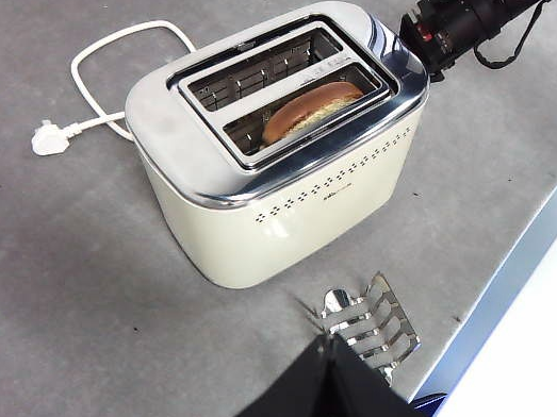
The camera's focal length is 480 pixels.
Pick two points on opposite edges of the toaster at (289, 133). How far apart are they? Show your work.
True size ≈ 21.5 cm
Edge pixels: (241, 31), (338, 235)
Size in the image = √((338 − 241)² + (235 − 31)²) = 226 px
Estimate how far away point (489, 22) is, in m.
0.565
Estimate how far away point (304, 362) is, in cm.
11.1
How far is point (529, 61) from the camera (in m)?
0.716
